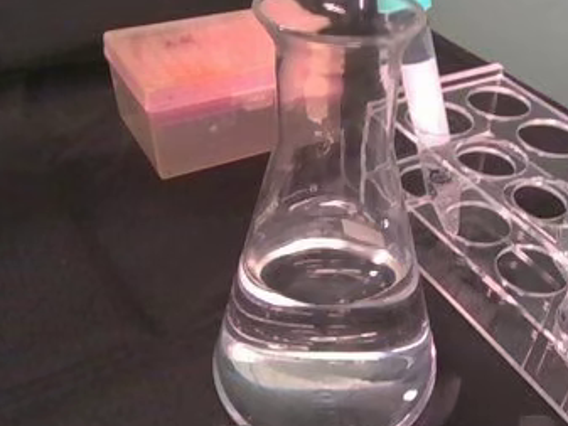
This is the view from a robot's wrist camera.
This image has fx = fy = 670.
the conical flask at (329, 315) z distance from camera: 21.2 cm
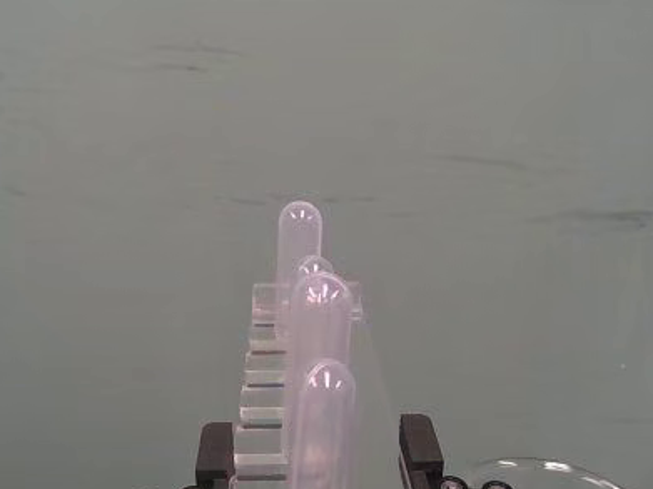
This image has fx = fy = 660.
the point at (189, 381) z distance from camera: 66.3 cm
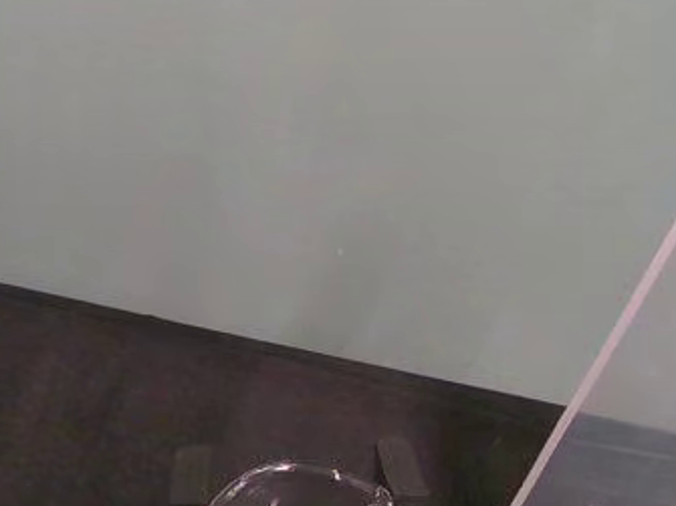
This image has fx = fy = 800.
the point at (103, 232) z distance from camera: 60.0 cm
